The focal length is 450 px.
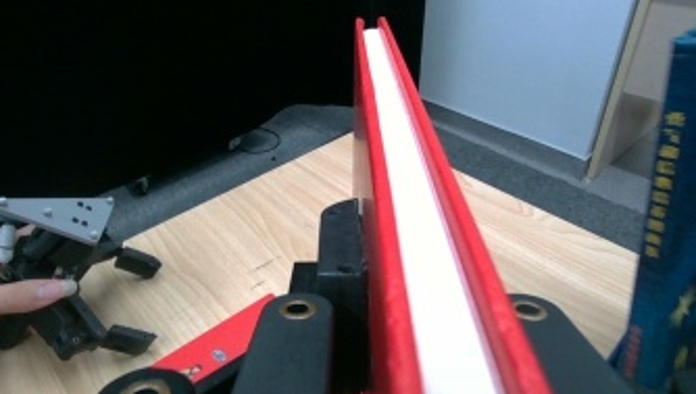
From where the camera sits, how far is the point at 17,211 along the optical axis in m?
0.322

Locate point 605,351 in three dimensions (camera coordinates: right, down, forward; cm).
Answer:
(21.3, 12.8, 37.0)

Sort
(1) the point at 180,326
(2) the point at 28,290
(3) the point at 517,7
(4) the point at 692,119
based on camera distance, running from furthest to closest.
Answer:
(3) the point at 517,7
(1) the point at 180,326
(2) the point at 28,290
(4) the point at 692,119

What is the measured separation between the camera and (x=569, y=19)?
137.9cm

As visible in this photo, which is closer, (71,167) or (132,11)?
(132,11)

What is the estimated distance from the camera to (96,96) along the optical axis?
130.1 centimetres

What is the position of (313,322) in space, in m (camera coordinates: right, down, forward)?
(-0.005, 0.019, 0.070)

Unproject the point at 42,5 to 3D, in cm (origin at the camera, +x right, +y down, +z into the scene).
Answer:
(-75.2, -47.2, 110.9)

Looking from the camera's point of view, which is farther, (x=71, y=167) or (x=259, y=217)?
(x=71, y=167)

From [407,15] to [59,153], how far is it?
1163 mm

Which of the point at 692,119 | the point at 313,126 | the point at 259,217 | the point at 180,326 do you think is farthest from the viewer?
the point at 313,126

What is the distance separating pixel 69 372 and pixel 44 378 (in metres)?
0.020

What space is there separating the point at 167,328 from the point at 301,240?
16.3cm

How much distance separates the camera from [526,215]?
515 mm

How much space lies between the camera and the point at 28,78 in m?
1.160

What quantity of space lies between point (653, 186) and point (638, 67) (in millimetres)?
1451

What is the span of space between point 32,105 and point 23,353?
1.042m

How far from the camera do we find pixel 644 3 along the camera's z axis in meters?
1.225

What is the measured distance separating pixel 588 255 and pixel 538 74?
124.1 centimetres

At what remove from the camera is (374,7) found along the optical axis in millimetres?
1497

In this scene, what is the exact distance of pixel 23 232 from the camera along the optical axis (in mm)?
369

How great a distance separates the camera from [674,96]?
120 mm

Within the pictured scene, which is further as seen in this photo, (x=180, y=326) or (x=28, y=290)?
(x=180, y=326)
